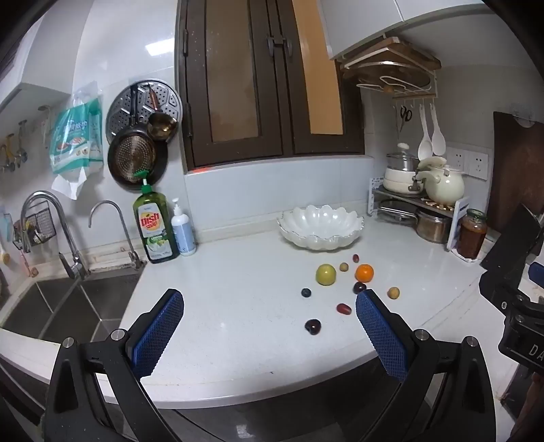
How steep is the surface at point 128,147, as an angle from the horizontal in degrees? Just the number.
88
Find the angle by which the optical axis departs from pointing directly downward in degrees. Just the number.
70
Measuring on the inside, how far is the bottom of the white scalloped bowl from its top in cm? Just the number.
6.2
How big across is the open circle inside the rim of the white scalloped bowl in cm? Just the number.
26.6
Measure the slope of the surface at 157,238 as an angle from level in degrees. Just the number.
89
